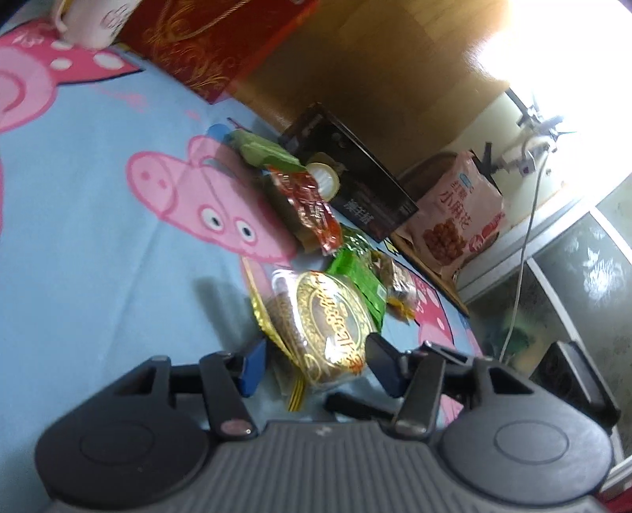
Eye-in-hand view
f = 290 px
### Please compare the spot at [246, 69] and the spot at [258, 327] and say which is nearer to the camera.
the spot at [258, 327]

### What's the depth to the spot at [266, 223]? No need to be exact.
24cm

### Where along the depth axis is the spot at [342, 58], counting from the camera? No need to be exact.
39cm

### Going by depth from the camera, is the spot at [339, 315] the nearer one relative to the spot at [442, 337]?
yes

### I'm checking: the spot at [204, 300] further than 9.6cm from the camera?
yes

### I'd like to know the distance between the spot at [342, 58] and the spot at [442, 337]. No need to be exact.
47cm

